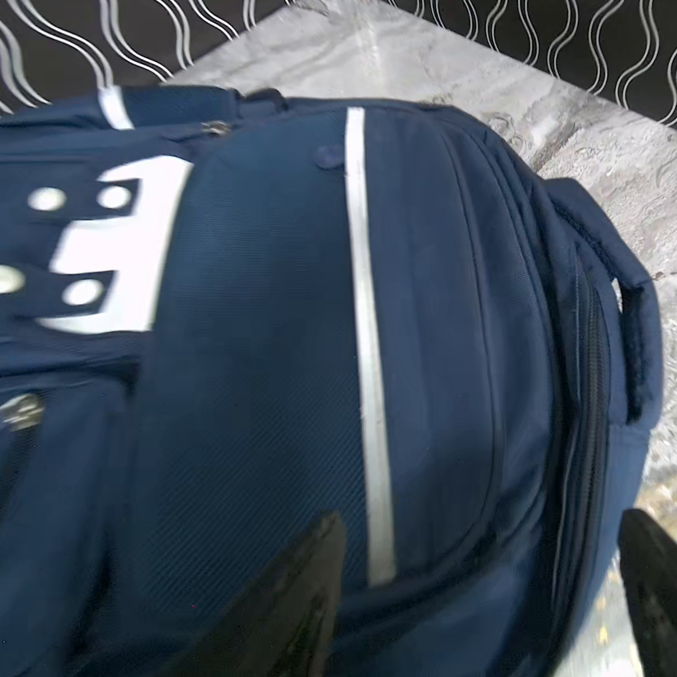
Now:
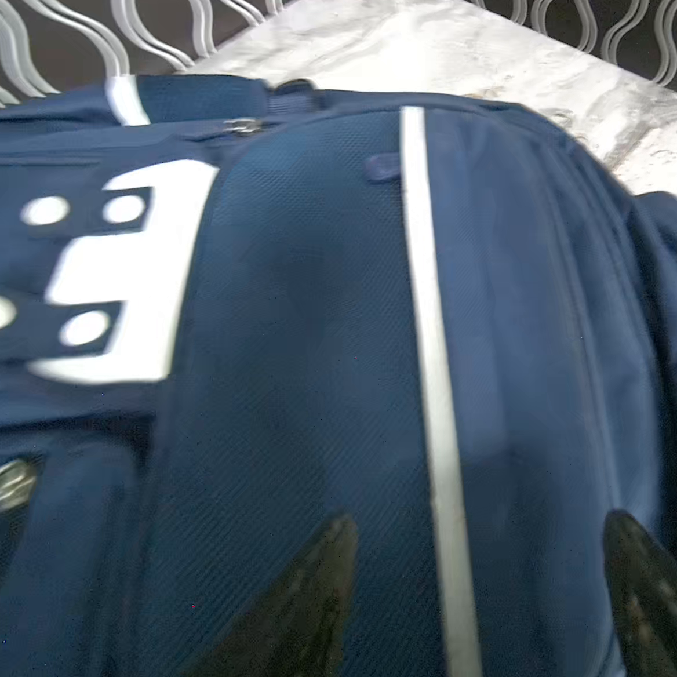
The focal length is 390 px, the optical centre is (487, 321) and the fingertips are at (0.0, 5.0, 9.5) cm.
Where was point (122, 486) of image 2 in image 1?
[113, 412]
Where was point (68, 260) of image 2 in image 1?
[68, 239]
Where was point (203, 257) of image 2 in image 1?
[181, 233]
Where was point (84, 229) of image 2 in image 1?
[80, 214]
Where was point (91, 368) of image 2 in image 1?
[88, 322]
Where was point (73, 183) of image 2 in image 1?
[68, 176]
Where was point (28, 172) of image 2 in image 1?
[28, 168]
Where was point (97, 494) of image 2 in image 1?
[94, 418]
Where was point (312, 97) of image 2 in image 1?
[277, 103]
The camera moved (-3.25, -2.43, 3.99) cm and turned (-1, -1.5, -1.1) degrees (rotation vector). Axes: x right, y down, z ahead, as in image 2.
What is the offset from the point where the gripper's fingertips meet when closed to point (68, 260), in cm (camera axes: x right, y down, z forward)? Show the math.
Same point in image 1: (68, 239)
Lens distortion: small
Without the rotation = (68, 239) rotated by (1, 1.5, 1.1) degrees = (89, 226)
Parallax in y = 226 - 260 = -34 px
Pixels from centre = 226 - 321 = -95 px
Depth = (focal length × move down - pixels from centre × move ahead) / parallax = (390 × (-2.43) - (-95) × 3.99) / (-34) = (-947.7 - (-379.05)) / (-34) = -568.65 / (-34) = 16.7 cm
Right of the camera ≈ -18.0 cm
Down from the camera ≈ -2.4 cm
From the fingertips = (right, down, depth) - fingertips = (-18.0, -2.4, 16.7) - (0.0, 5.0, 9.5) = (-18.0, -7.4, 7.2) cm
Would closing now pinch that exact spot? no
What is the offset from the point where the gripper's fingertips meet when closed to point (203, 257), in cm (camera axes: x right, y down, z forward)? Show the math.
Same point in image 1: (181, 233)
Lens distortion: small
Without the rotation = (181, 233) rotated by (1, 1.5, 1.1) degrees = (198, 222)
Parallax in y = 222 - 257 = -35 px
Pixels from centre = 222 - 321 = -99 px
Depth = (focal length × move down - pixels from centre × move ahead) / parallax = (390 × (-2.43) - (-99) × 3.99) / (-35) = (-947.7 - (-395.01)) / (-35) = -552.69 / (-35) = 15.8 cm
Right of the camera ≈ -11.5 cm
Down from the camera ≈ -2.4 cm
From the fingertips = (right, down, depth) - fingertips = (-11.5, -2.4, 15.8) - (0.0, 5.0, 9.5) = (-11.5, -7.4, 6.3) cm
Would closing now pinch that exact spot? no
